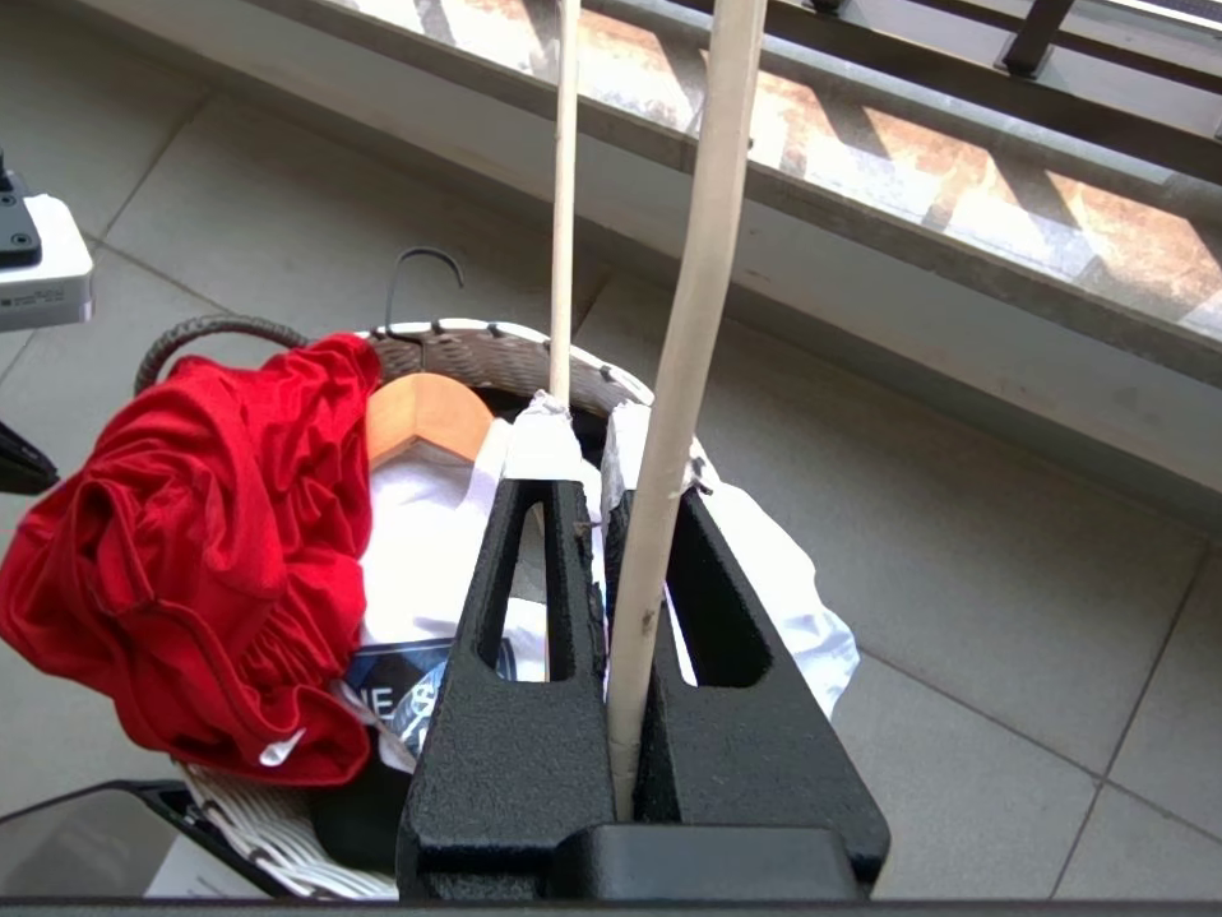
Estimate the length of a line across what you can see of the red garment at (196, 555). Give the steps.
Actual size ≈ 18.0 cm
Endpoints: (10, 550), (358, 561)
Apparent size = √((358 − 10)² + (561 − 550)²) = 348 px
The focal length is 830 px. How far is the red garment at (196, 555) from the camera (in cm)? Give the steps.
Depth = focal length × actual size ÷ apparent size = 830 × 18.0 ÷ 348 = 42.9 cm
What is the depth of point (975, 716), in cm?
69.6
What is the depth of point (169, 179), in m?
1.009
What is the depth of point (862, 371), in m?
0.779
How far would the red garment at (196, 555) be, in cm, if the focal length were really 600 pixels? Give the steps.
Depth = focal length × actual size ÷ apparent size = 600 × 18.0 ÷ 348 = 31.0 cm
